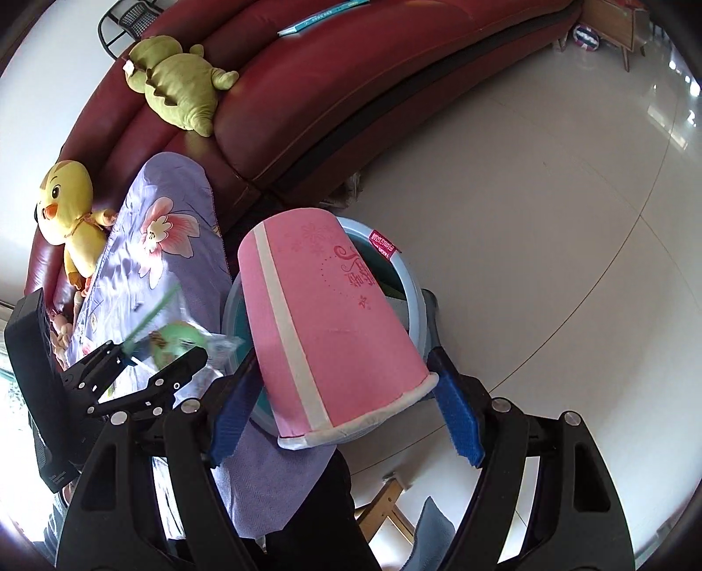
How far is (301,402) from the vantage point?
80mm

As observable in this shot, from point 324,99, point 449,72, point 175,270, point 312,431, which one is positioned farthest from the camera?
point 449,72

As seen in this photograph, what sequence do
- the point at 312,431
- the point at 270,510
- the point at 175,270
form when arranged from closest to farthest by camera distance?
the point at 312,431 < the point at 270,510 < the point at 175,270

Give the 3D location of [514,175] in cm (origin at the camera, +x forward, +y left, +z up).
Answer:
(59.9, -46.7, 29.8)

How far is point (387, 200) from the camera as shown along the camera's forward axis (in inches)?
29.70

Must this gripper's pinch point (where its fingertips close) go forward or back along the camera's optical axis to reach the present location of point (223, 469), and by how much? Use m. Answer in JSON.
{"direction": "forward", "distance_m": 0.047}

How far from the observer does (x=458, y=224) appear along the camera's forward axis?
64.5 cm

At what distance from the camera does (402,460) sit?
0.547 m

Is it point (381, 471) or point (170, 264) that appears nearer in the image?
point (170, 264)

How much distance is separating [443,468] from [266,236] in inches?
25.78

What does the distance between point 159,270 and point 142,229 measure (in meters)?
0.120

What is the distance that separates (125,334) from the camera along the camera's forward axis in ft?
1.062

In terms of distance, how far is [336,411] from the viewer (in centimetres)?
7.5

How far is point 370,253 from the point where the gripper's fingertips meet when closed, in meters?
0.175

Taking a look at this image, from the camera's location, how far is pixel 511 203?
59.1 centimetres

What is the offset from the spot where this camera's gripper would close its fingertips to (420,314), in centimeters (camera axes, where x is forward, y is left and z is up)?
(7.9, -5.8, 1.2)

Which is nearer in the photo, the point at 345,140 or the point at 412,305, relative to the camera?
the point at 412,305

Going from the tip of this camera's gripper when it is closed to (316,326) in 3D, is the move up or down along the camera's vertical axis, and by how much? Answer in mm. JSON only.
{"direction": "up", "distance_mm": 22}

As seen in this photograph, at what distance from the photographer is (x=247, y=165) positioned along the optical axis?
1.597ft

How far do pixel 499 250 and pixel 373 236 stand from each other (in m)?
0.489

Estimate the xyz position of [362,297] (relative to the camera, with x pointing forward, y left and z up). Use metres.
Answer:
(0.094, -0.005, -0.005)

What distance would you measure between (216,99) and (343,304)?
0.806 meters

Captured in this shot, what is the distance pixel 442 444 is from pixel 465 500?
0.575 ft

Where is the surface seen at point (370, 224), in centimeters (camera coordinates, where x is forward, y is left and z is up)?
(76.0, -7.0, 16.9)

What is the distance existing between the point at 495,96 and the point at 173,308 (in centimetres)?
108.4

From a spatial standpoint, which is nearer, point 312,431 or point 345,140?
point 312,431

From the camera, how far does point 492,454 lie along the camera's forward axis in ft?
0.167
